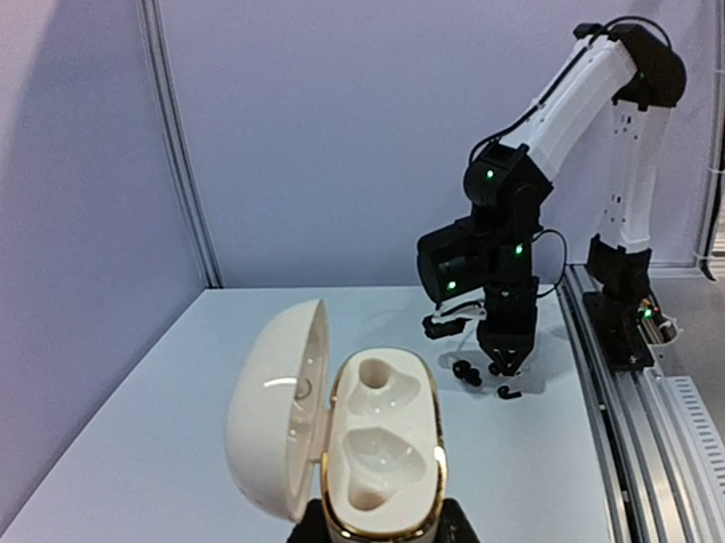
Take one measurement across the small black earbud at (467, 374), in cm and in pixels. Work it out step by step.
Actual size ≈ 4.6 cm
Edges: (454, 363), (480, 385)
Size in pixels = √((480 - 454)² + (385 - 363)²) = 34 px
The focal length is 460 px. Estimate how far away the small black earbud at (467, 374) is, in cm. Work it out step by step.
Depth = focal length · actual size / size in pixels = 460 · 4.6 / 34 = 62.2 cm
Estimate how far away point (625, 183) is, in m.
0.494
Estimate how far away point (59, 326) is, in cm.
54.8
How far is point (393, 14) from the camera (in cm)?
65.7
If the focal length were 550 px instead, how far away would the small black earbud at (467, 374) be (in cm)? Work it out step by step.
Depth = focal length · actual size / size in pixels = 550 · 4.6 / 34 = 74.4 cm
